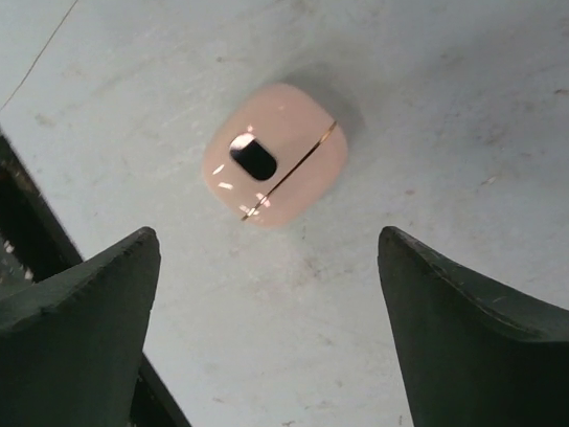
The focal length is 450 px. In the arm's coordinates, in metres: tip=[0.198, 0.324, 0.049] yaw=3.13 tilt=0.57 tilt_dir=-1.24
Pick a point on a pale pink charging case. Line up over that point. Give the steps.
Pale pink charging case: pixel (275, 157)
Where the gripper would land: (279, 209)
Error right in the picture: about -0.001 m
Error up in the picture: about 0.021 m
Picture right, in the arm's axes = (cos(yaw), sin(yaw)) = (cos(3.13), sin(3.13)) = (-1.000, 0.012)
Picture up, in the arm's axes = (-sin(yaw), cos(yaw)) = (-0.012, -1.000)
Move = error right * picture right + error up * picture up = -0.001 * (-1.000, 0.012) + 0.021 * (-0.012, -1.000) = (0.001, -0.021) m
New position = tip + move = (0.198, 0.324) + (0.001, -0.021) = (0.199, 0.303) m
Distance to move = sqrt(0.001^2 + (-0.021)^2) = 0.021 m
Already lined up (within 0.02 m)? 0.021 >= 0.02, so no
